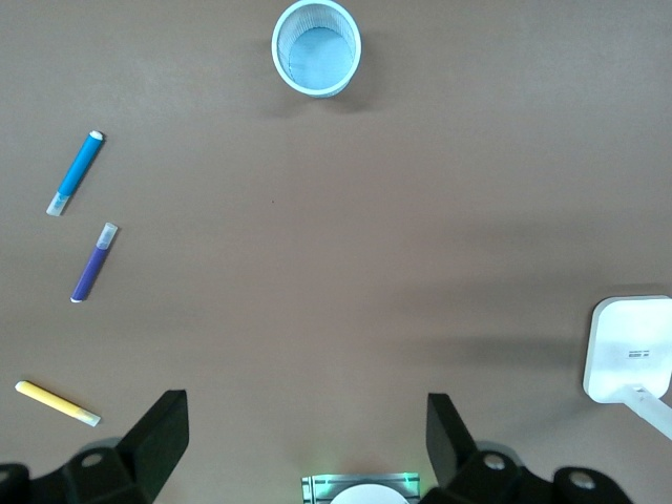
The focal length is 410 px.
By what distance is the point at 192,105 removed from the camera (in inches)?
20.32

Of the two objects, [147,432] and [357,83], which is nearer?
[147,432]

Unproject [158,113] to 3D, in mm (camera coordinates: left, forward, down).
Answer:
(233, 520, -180)

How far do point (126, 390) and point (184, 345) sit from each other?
0.416 feet

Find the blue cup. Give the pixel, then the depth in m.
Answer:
[316,47], 0.491 m

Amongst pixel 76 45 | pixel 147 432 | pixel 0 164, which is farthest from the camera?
pixel 0 164

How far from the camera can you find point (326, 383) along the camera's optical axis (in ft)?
2.04

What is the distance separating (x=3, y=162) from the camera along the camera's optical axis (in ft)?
1.77

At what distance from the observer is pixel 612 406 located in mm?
628

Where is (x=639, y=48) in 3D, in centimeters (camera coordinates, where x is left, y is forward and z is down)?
(-36.7, 49.1, -25.0)

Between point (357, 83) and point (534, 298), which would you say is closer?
point (357, 83)

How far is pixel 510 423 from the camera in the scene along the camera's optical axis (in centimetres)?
63.9

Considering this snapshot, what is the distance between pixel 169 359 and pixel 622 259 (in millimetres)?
674

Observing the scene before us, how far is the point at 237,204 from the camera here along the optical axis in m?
0.55

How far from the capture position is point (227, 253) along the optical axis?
1.866 ft

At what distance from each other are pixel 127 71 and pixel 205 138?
0.12m

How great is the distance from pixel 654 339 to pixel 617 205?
0.684 ft

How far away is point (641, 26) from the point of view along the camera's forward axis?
48.5 cm
